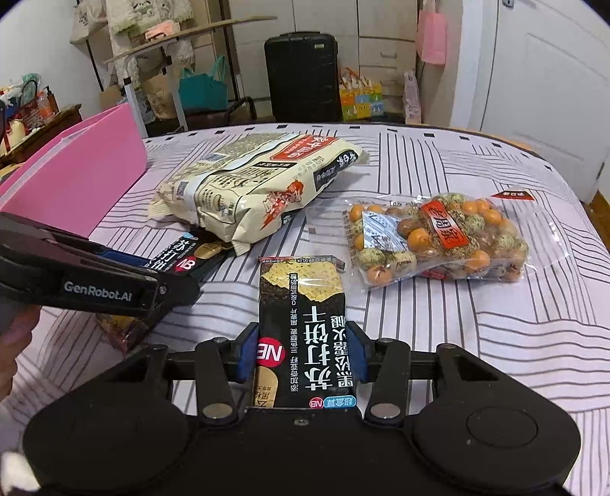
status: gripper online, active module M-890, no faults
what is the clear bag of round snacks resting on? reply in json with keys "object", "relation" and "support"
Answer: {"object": "clear bag of round snacks", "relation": "on", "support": "striped cloth"}
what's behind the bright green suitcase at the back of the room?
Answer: the suitcase at the back is black, not green, and there are pale cabinets behind it.
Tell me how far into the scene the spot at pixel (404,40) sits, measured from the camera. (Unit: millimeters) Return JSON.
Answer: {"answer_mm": 1155}
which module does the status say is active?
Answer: module M-890
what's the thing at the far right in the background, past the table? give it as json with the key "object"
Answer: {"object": "white door"}
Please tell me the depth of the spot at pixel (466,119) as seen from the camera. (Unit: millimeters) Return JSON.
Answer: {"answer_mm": 924}
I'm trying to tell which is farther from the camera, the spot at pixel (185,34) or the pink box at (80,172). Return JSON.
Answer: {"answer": "spot at pixel (185,34)"}
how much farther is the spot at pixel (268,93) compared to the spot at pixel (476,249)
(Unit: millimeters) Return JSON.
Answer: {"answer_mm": 1302}
